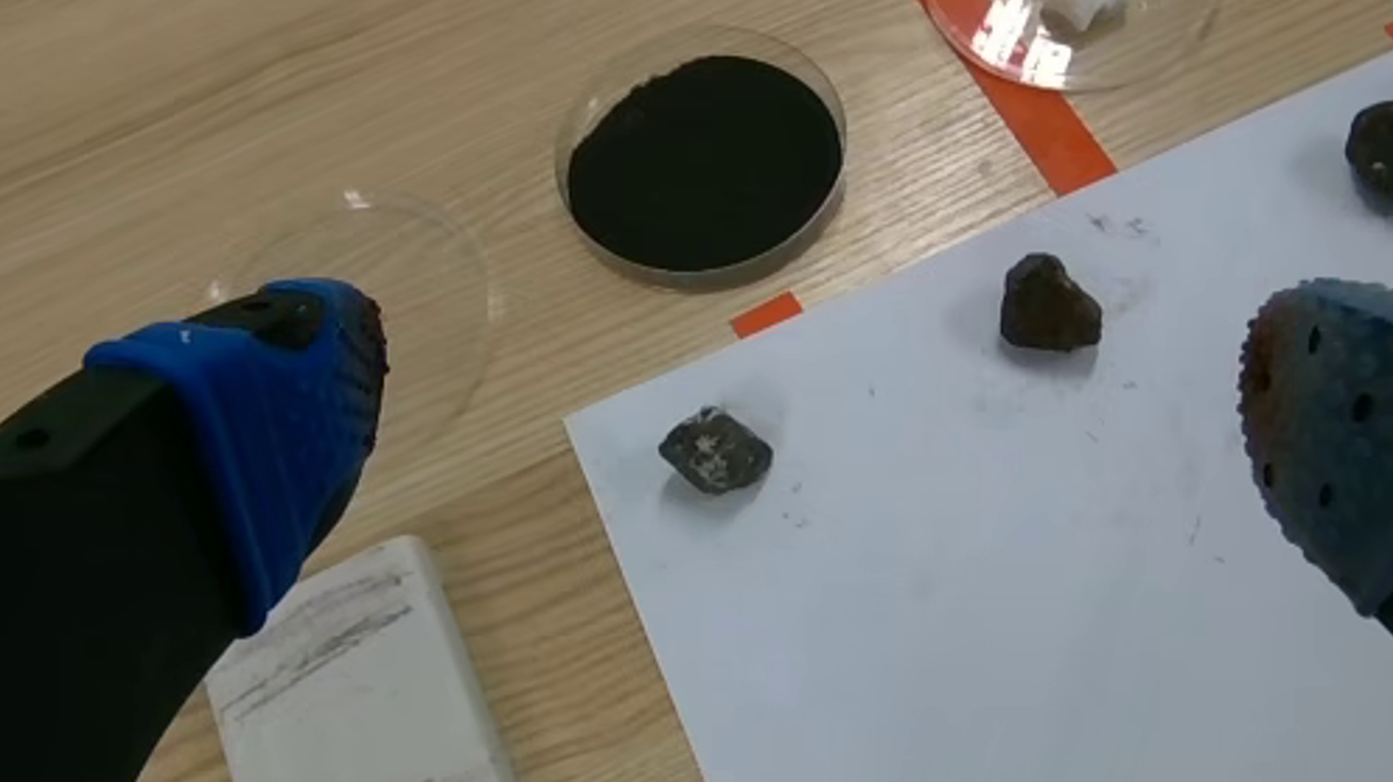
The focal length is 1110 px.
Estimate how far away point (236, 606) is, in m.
0.094
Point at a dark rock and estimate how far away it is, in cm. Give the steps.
Pixel: (1044, 315)
Edge pixels: (1051, 256), (1051, 348)
Apparent span = 348 − 256 = 92 px
Physical span ≈ 2.4 cm
Distance = focal length × physical span / apparent span = 1110 × 2.4 / 92 = 29.0 cm
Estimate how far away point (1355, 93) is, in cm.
32.3
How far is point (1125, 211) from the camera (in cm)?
31.6
